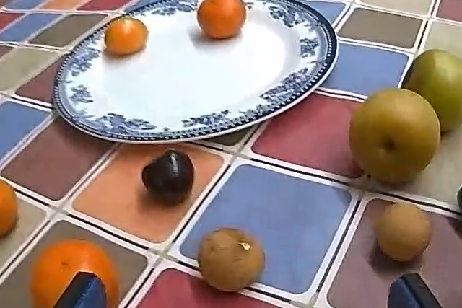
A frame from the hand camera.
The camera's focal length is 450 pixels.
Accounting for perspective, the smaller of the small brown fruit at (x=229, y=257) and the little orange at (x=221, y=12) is the small brown fruit.
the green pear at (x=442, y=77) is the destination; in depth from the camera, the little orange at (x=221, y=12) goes closer
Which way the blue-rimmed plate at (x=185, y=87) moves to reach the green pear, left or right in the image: right.
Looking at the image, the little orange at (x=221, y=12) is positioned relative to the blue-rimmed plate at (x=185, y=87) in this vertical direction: up.
